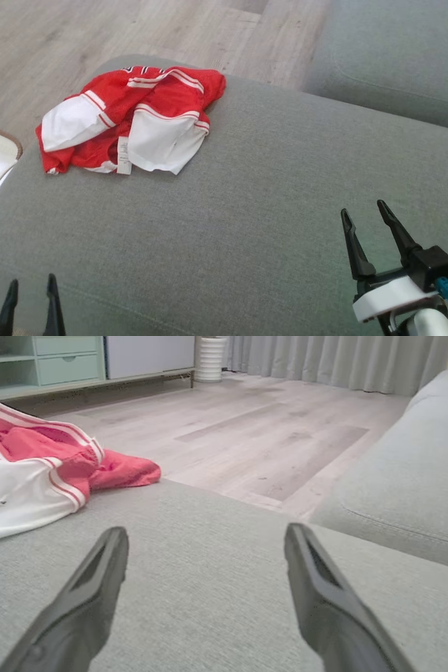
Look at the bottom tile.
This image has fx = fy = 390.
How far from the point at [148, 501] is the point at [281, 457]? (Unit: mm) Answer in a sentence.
The segment joining the point at [281, 457] and the point at [148, 501] has a length of 1364 millimetres.
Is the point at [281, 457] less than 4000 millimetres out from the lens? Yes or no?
Yes
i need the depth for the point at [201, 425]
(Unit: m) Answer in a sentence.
The point at [201, 425] has a depth from the camera of 2.166 metres.
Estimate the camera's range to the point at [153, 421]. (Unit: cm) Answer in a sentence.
The point at [153, 421] lies at roughly 217.5 centimetres from the camera.
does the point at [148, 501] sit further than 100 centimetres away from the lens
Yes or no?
No
